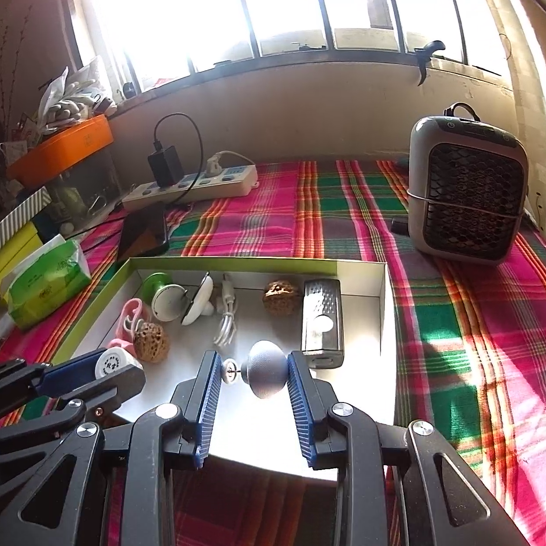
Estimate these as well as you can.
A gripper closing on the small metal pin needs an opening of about 0.8 in.
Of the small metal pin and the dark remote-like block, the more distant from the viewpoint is the dark remote-like block.
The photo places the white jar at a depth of 5.6 in.
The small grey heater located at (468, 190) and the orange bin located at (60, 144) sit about 24.1 in from each other.
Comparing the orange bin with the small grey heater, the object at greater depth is the orange bin.
